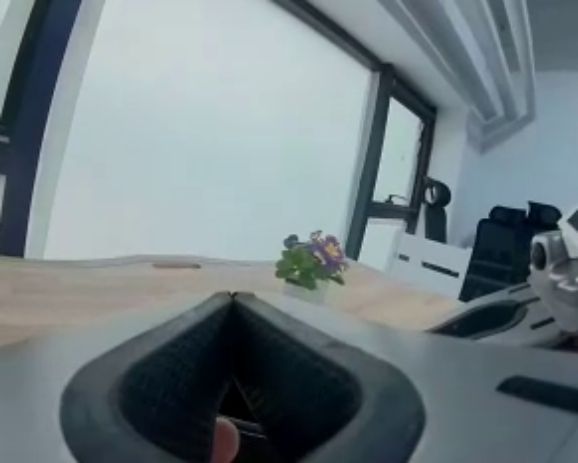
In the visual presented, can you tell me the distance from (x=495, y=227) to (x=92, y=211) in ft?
9.516

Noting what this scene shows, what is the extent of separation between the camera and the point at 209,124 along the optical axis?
0.987 meters

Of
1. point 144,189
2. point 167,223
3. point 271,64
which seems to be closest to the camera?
point 144,189

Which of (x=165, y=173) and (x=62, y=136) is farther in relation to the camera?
(x=165, y=173)

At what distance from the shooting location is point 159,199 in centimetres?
95.1

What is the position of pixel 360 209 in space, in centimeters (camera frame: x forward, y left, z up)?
(175.8, -41.2, 11.8)

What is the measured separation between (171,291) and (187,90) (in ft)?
2.261

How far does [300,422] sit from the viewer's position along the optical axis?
8.4 cm

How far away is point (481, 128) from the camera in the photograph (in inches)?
107.33

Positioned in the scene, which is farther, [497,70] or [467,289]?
[497,70]

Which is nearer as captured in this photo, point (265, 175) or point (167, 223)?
point (167, 223)

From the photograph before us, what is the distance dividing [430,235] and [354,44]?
1.070m

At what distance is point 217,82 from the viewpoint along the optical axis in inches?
37.48

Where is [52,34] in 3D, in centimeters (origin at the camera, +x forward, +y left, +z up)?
(47.8, 57.4, 46.1)

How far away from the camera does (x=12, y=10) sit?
1.395ft

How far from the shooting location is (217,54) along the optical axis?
35.96 inches

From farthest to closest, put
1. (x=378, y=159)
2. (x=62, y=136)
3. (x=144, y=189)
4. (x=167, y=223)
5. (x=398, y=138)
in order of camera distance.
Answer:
1. (x=398, y=138)
2. (x=378, y=159)
3. (x=167, y=223)
4. (x=144, y=189)
5. (x=62, y=136)

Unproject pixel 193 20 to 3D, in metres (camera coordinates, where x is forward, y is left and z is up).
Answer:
(0.805, 0.304, 0.705)

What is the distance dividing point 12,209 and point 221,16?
0.933m

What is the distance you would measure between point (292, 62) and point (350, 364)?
1335 mm

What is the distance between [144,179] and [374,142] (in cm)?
131.8

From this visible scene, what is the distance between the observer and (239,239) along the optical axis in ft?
4.134

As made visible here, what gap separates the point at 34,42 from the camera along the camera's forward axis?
461 mm
